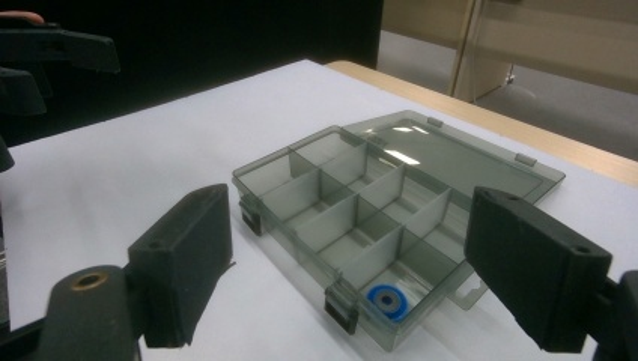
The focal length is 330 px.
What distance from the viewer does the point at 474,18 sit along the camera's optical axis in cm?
148.8

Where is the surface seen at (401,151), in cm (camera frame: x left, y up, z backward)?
(-9.6, 3.4, -38.1)

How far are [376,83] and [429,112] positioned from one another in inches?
6.70

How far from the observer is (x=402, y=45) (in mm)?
2425

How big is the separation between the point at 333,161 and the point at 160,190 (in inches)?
7.47

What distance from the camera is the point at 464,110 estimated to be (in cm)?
51.3

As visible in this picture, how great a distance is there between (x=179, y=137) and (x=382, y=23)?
69.59 inches

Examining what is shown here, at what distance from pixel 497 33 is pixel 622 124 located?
831mm

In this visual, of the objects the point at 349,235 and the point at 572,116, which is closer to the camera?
the point at 349,235

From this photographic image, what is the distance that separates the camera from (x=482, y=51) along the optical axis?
1.552m

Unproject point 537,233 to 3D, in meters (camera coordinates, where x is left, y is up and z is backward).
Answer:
(-0.043, -0.010, -0.064)

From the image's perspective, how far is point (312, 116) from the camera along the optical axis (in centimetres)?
46.7

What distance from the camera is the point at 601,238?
0.281 metres

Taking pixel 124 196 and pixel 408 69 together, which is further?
pixel 408 69

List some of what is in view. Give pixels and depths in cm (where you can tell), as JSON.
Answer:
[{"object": "small blue ring", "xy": [387, 298]}, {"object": "box", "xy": [354, 203], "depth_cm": 27.5}]

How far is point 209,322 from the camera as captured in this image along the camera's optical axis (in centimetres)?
23.1

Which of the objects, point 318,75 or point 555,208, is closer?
point 555,208

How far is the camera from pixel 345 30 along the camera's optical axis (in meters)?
1.125
